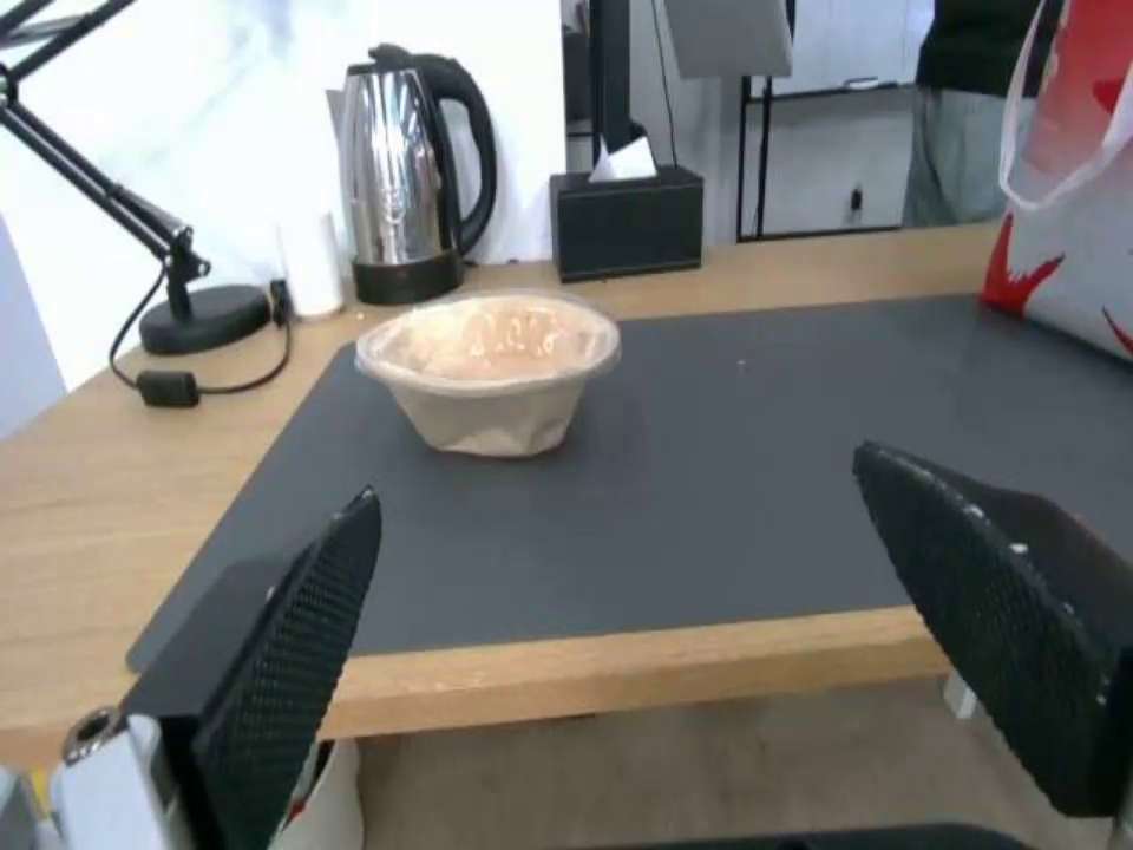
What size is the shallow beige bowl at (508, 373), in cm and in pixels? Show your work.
Actual size ≈ 16.2 cm
Edge pixels: (365, 373), (598, 373)
Size in pixels = 598 − 365 = 233 px
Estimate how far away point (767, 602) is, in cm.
30.6
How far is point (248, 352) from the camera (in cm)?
64.8
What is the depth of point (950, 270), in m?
0.724
